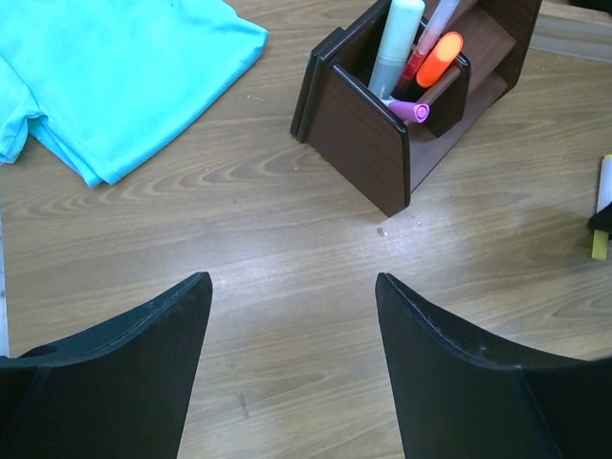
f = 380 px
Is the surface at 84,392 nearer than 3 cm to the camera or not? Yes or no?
No
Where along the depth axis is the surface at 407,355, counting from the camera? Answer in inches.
Roughly 4.2 in
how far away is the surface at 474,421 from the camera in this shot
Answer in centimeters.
Roughly 6.4 cm
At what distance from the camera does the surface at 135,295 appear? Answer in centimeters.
Roughly 35.1 cm
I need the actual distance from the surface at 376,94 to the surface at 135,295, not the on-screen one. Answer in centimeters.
Roughly 28.2 cm
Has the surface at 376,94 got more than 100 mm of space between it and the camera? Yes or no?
Yes
